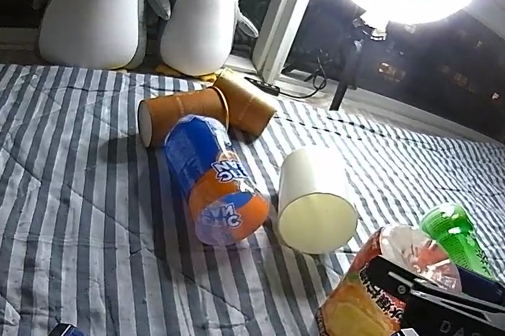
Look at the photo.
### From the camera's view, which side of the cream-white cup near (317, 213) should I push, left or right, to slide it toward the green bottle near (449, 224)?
left

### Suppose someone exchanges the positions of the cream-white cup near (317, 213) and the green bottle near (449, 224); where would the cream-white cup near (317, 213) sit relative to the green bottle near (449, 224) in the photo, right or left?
right

